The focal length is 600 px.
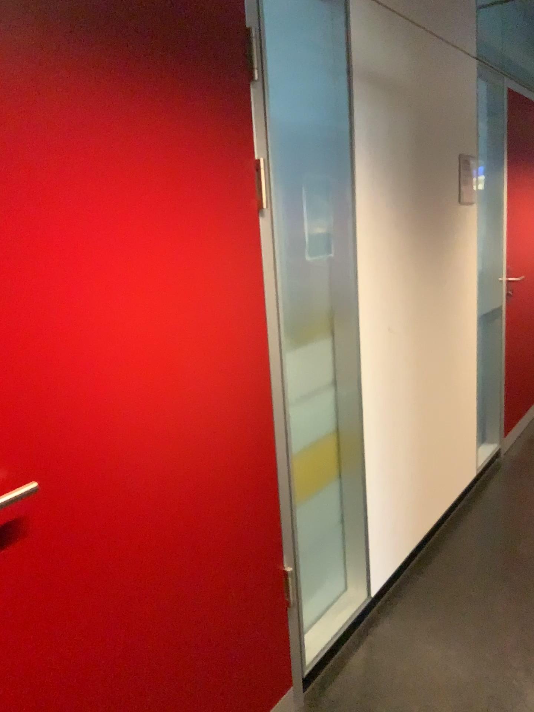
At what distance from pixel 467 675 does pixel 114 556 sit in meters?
1.34

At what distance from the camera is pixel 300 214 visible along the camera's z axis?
1994 millimetres

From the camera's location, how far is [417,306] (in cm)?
244

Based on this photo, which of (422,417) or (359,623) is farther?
(422,417)

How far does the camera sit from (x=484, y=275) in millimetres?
3375

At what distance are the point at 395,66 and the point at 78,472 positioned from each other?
1.80 meters

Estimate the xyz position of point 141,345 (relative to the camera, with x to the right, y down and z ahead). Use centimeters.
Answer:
(-26, -1, 125)

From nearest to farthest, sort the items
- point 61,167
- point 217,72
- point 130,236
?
point 61,167, point 130,236, point 217,72

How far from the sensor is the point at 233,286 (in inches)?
58.2

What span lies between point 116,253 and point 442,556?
209 centimetres

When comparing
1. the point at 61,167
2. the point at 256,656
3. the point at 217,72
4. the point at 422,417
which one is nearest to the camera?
the point at 61,167

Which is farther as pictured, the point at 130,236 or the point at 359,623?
the point at 359,623

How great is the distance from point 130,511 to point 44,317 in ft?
1.48

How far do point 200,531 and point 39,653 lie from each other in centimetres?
44

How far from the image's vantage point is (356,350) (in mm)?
2027

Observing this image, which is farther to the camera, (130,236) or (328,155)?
(328,155)

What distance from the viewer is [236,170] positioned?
57.3 inches

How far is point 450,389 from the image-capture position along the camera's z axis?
9.34 feet

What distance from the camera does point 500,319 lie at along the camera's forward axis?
3461 millimetres

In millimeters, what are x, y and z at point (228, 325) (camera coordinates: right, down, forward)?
(-93, -56, 1469)

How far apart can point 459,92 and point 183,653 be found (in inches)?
98.4

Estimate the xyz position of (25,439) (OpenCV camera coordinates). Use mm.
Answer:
(-419, 159, 1039)

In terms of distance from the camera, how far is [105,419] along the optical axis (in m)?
1.18
